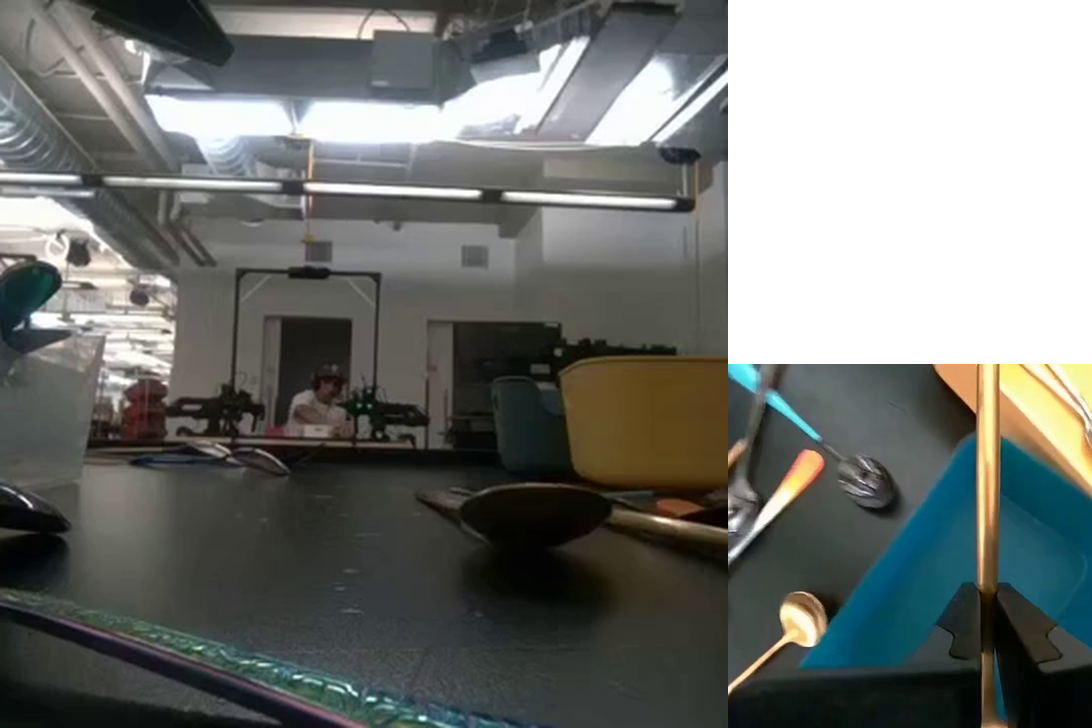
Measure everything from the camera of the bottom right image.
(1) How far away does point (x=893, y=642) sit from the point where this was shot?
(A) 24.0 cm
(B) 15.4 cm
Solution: (A)
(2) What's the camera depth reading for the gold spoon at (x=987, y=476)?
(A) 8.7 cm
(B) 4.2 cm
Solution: (A)
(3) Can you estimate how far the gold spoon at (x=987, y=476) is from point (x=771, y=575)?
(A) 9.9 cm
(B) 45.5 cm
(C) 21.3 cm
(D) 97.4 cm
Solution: (C)
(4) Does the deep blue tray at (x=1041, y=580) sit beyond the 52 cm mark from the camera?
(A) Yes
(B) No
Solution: (B)
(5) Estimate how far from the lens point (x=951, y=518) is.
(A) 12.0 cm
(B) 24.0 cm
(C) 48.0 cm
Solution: (B)
